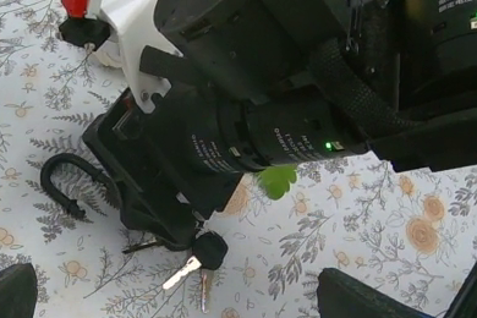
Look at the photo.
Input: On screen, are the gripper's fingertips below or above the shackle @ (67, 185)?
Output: Below.
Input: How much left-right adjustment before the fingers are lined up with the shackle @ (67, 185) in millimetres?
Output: Left by 91 millimeters.
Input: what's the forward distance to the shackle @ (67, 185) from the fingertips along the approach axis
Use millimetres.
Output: 188 millimeters.
